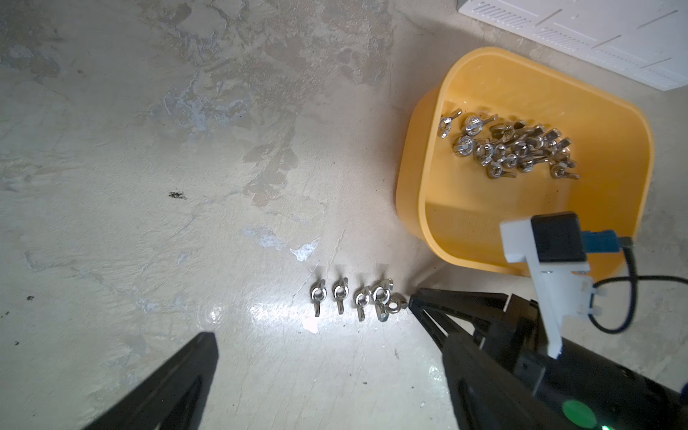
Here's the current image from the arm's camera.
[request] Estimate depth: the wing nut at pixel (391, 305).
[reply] 257 millimetres
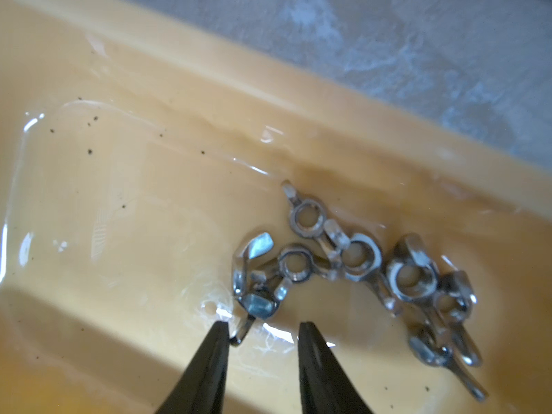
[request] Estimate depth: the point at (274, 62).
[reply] 95 millimetres
